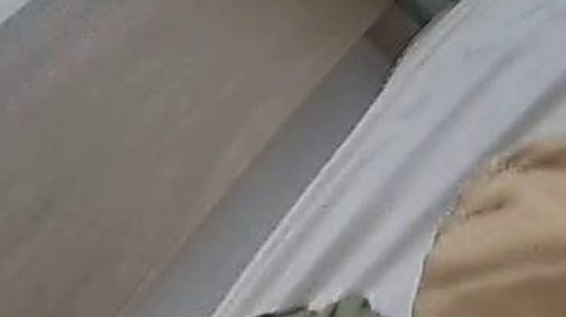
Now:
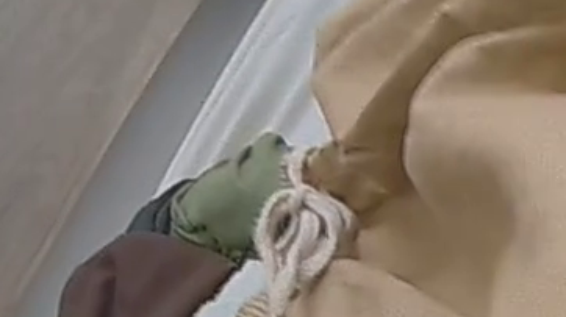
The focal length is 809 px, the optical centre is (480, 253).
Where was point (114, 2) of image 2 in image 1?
[219, 92]
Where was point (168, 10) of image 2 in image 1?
[268, 107]
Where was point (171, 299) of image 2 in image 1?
out of view
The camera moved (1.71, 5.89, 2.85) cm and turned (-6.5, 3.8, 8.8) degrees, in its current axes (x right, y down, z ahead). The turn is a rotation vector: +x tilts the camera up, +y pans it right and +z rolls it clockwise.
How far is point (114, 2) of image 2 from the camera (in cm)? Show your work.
Same point in image 1: (219, 92)
Lens distortion: too large to triangulate
Depth ≈ 106.7 cm
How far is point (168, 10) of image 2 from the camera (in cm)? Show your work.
Same point in image 1: (268, 107)
Lens distortion: too large to triangulate
Depth ≈ 110.6 cm
